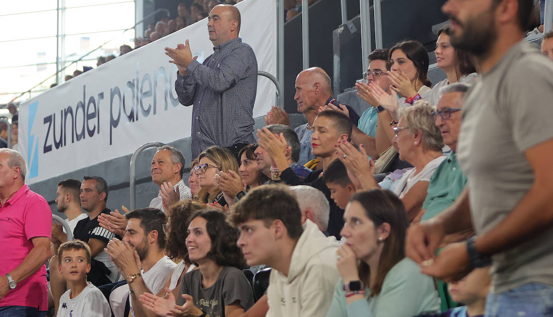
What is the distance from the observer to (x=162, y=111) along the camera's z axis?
52.9 ft

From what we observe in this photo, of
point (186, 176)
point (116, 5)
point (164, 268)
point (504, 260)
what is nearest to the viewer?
point (504, 260)

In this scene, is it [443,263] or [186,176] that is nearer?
[443,263]

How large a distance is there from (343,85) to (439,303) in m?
9.04

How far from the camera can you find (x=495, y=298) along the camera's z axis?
11.4 ft

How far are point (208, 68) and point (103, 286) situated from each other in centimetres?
172

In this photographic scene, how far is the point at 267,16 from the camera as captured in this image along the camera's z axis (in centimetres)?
1368

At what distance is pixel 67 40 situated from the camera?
1461 inches

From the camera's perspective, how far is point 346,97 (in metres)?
13.0

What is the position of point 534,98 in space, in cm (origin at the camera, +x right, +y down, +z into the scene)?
(51, -12, 323)

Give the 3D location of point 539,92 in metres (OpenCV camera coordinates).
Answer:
(0.53, -0.13, 3.23)

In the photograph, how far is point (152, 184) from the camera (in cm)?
1726

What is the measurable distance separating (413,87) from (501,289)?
19.7ft

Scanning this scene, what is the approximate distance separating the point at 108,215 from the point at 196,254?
3.19 metres

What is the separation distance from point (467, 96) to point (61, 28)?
3374 cm

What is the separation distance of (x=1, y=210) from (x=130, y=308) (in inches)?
57.4

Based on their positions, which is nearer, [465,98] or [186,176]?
[465,98]

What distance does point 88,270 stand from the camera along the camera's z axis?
34.4ft

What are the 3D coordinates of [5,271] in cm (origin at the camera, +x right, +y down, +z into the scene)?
(-173, 73, 1033)

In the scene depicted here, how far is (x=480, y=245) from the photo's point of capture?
3332 millimetres

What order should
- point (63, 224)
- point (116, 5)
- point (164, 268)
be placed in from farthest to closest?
point (116, 5), point (63, 224), point (164, 268)

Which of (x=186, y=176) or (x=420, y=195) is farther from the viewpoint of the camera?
(x=186, y=176)

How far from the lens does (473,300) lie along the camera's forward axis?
16.6ft
